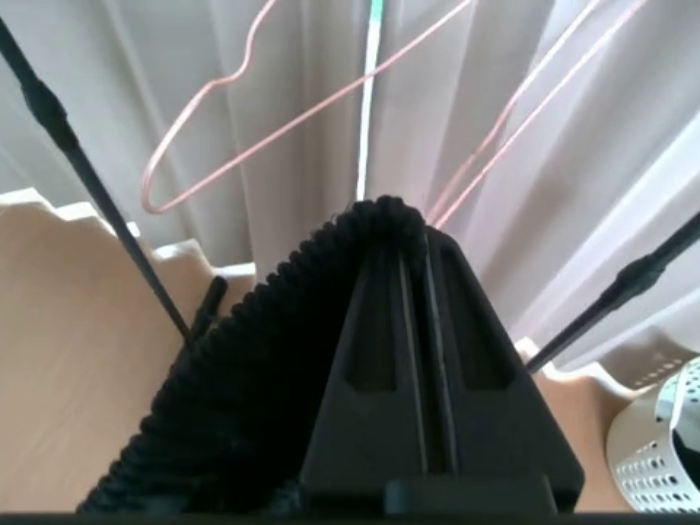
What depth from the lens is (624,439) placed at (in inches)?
43.06

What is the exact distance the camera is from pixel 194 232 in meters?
1.312

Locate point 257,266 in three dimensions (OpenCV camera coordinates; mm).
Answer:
(-228, 9, 1195)

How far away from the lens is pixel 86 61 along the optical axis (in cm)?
84.7

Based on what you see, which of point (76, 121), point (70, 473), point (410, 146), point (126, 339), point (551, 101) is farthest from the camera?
point (126, 339)

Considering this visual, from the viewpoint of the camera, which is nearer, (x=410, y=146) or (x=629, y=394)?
(x=410, y=146)

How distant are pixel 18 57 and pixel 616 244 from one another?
95.2 cm

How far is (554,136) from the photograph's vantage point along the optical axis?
683 mm

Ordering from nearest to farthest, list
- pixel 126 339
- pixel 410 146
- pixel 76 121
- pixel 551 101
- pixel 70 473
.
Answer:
pixel 551 101, pixel 410 146, pixel 76 121, pixel 70 473, pixel 126 339

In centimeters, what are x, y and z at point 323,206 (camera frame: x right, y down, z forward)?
(-5.3, -11.3, 96.0)

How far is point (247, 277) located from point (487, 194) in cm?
83.6

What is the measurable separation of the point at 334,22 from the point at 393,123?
0.552 feet

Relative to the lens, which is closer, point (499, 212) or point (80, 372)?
point (499, 212)

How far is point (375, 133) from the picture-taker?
708 mm

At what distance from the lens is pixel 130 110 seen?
3.126 ft

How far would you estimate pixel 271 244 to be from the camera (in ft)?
3.688

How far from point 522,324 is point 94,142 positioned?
1030mm

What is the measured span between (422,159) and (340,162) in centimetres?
13.7

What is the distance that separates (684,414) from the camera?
1.212m

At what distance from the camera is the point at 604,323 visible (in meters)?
1.013

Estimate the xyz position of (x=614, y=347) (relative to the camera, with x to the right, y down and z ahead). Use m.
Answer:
(0.673, 0.217, 1.162)

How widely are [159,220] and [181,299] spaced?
0.231m

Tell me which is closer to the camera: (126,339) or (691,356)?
(691,356)
